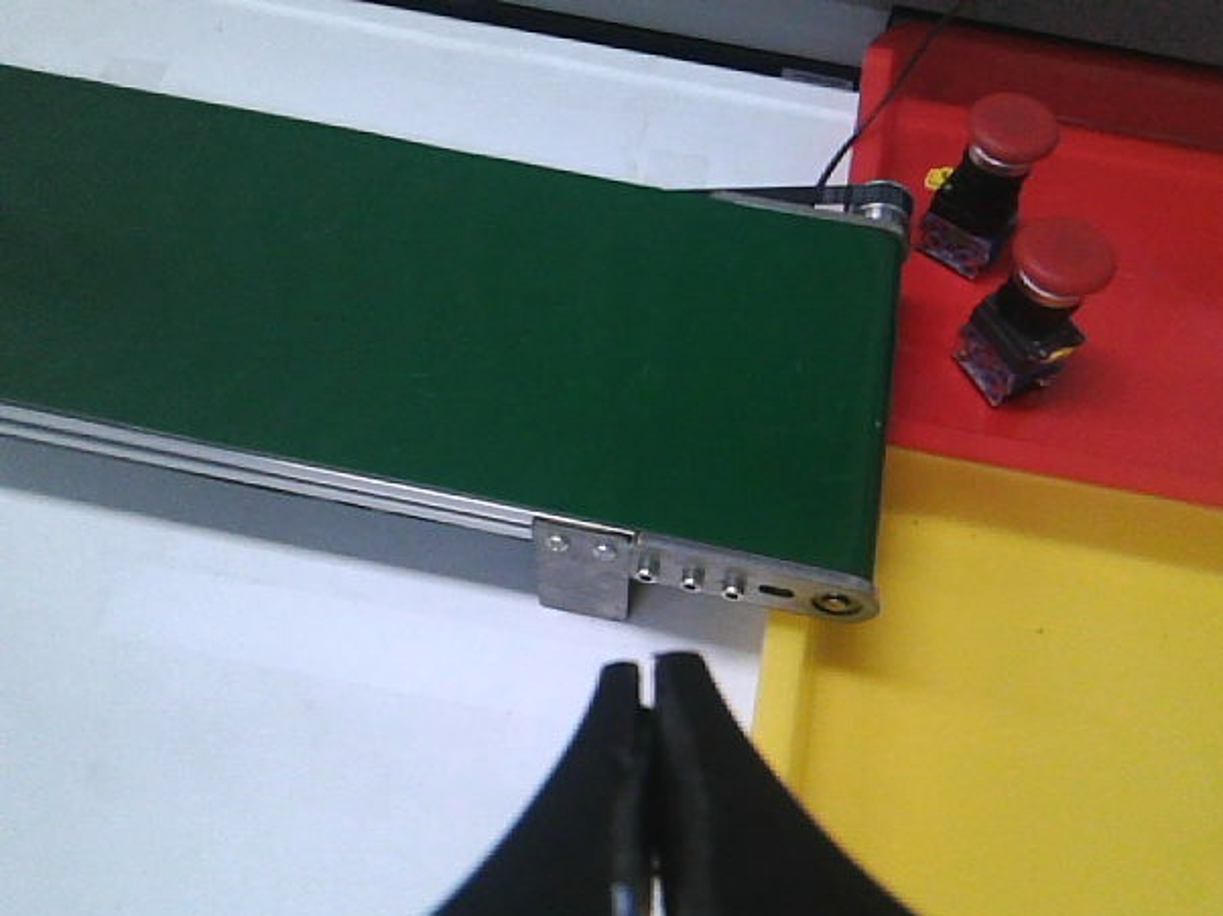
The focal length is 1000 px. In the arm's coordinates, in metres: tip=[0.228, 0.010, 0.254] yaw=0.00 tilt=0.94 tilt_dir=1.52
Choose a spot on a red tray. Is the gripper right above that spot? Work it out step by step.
Red tray: at (1199, 366)
Where the gripper would land: below the picture
Offset right in the picture ~ 0.257 m
Offset up in the picture ~ 0.243 m
Picture right, in the arm's axes = (cos(yaw), sin(yaw)) = (cos(0.00), sin(0.00)) = (1.000, 0.000)
Picture up, in the arm's axes = (-sin(yaw), cos(yaw)) = (0.000, 1.000)
Move = offset right * picture right + offset up * picture up = 0.257 * (1.000, 0.000) + 0.243 * (0.000, 1.000) = (0.257, 0.243) m
Target = tip + move = (0.228, 0.010) + (0.257, 0.243) = (0.485, 0.253) m
Length of the move = sqrt(0.257**2 + 0.243**2) = 0.354 m
Lined up (within 0.02 m)? 0.354 >= 0.02, so no
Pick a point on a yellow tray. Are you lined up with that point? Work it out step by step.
Yellow tray: at (1016, 734)
Where the gripper would land: below the picture
Offset right in the picture ~ 0.141 m
Offset up in the picture ~ 0.078 m
Picture right, in the arm's axes = (cos(yaw), sin(yaw)) = (cos(0.00), sin(0.00)) = (1.000, 0.000)
Picture up, in the arm's axes = (-sin(yaw), cos(yaw)) = (0.000, 1.000)
Move = offset right * picture right + offset up * picture up = 0.141 * (1.000, 0.000) + 0.078 * (0.000, 1.000) = (0.141, 0.078) m
Target = tip + move = (0.228, 0.010) + (0.141, 0.078) = (0.369, 0.088) m
Length of the move = sqrt(0.141**2 + 0.078**2) = 0.161 m
Lined up (within 0.02 m)? 0.161 >= 0.02, so no
